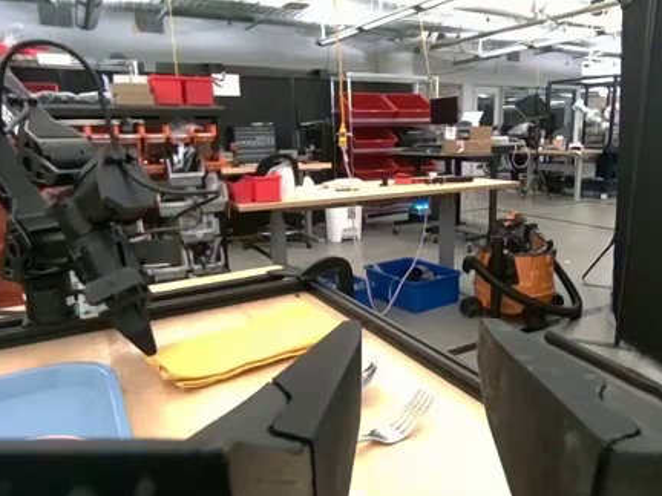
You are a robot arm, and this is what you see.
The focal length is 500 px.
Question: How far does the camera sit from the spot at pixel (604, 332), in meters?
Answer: 2.436 meters

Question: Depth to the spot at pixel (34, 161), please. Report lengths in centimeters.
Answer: 56.8 centimeters

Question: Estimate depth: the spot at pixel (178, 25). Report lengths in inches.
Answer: 194.7 inches

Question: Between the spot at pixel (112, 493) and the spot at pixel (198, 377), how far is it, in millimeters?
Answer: 513 millimeters

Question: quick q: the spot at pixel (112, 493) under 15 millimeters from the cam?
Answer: no

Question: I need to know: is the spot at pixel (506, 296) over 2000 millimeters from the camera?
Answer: yes

